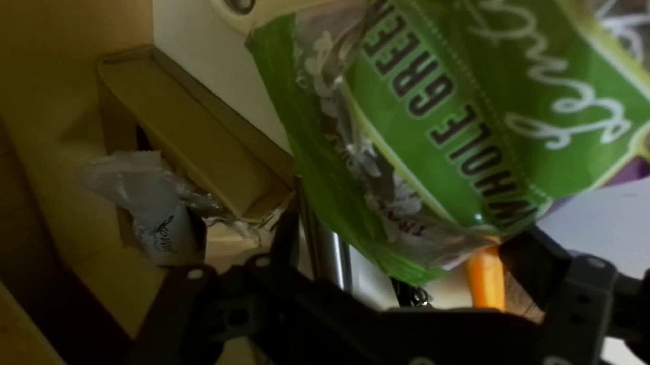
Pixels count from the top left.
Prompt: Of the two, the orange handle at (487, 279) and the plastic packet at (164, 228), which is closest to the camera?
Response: orange handle

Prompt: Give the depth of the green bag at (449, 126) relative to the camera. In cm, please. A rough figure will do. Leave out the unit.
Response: 10

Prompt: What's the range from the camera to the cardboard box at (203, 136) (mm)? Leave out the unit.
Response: 229

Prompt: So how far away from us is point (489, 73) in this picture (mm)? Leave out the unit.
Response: 90

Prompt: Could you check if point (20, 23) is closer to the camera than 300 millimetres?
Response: yes

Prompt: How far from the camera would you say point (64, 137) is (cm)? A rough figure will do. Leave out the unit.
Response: 25

